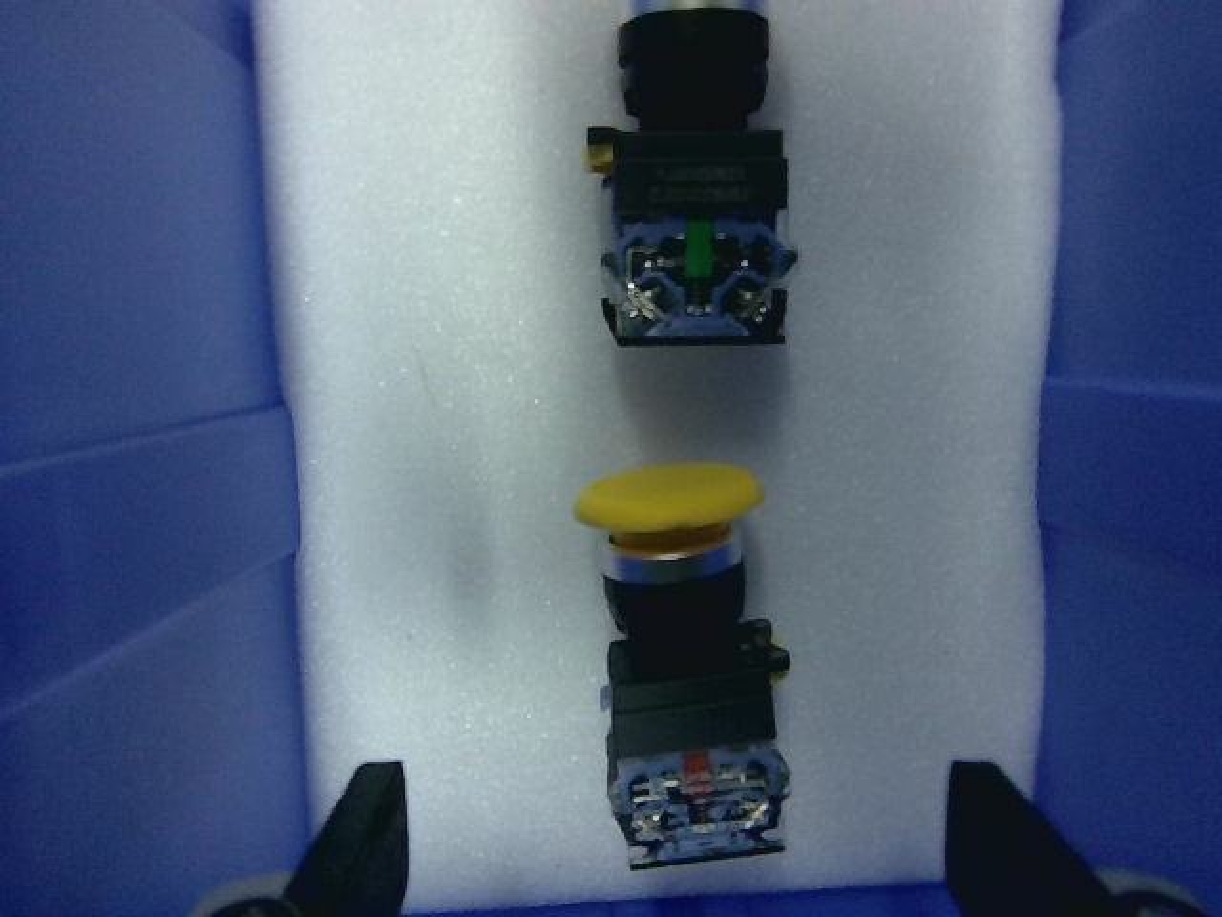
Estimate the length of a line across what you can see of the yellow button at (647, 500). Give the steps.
Real size ≈ 4.2 cm
Opposite edges: (574, 507), (763, 491)
Size in pixels = √((763 - 574)² + (507 - 491)²) = 190 px
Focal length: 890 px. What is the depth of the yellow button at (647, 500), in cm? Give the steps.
Depth = focal length · real size / size in pixels = 890 · 4.2 / 190 = 19.7 cm
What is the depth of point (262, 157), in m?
0.196
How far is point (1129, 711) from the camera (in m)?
0.177
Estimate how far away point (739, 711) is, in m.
0.181
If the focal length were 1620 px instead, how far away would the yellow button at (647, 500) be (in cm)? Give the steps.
Depth = focal length · real size / size in pixels = 1620 · 4.2 / 190 = 35.8 cm
